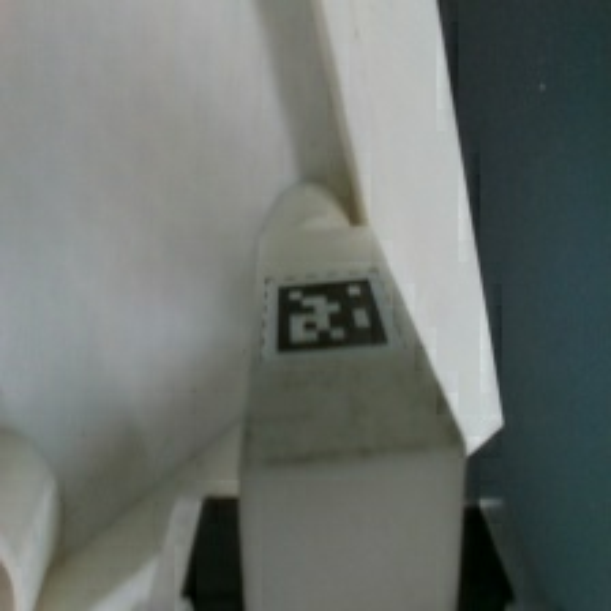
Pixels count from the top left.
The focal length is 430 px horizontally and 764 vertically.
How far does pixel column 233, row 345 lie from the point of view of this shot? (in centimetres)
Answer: 15.0 centimetres
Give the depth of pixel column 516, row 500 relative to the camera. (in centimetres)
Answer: 18.3 centimetres
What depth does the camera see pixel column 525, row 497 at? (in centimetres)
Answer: 18.3 centimetres
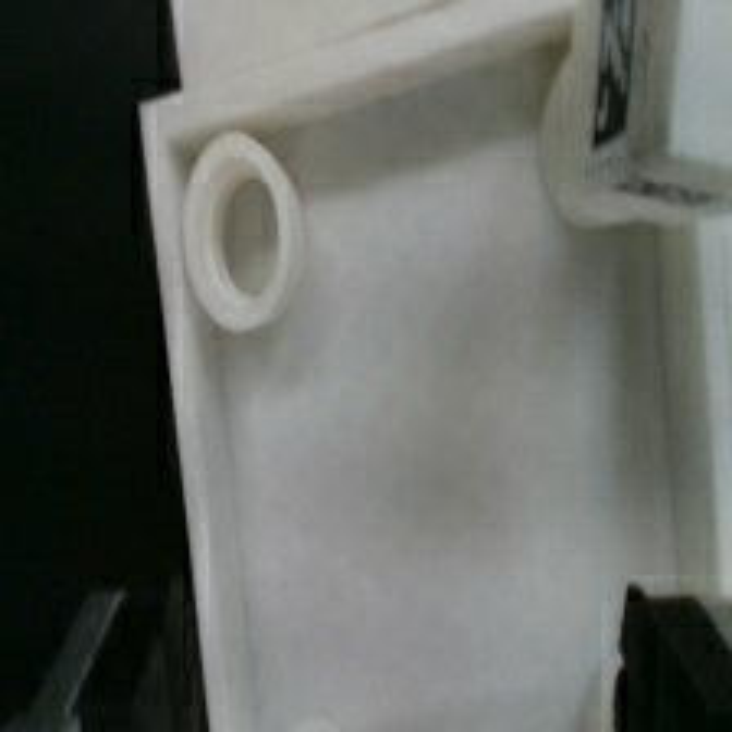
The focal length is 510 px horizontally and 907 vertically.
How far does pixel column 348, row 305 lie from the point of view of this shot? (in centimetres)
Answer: 18.0 centimetres
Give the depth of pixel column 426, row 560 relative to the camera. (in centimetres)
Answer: 18.3 centimetres
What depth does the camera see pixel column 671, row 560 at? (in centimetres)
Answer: 17.7 centimetres
